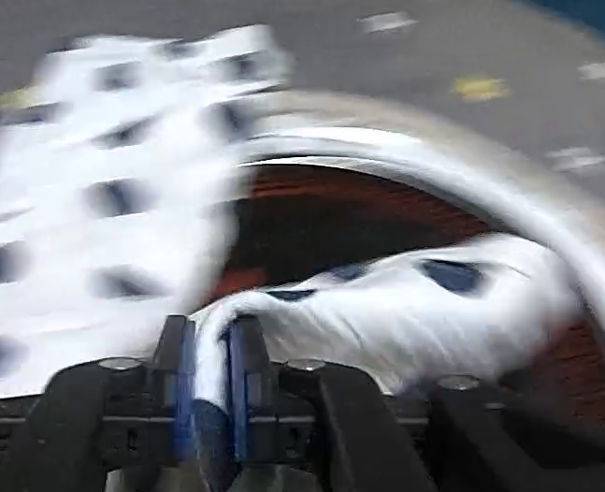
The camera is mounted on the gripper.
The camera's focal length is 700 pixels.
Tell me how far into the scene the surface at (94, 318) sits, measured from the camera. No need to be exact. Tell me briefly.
Somewhere near 232 mm.

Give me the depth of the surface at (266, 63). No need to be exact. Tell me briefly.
About 372 mm from the camera.

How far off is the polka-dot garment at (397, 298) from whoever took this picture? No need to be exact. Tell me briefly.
Depth: 164 mm.

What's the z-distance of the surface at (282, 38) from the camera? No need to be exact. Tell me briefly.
Around 397 mm.

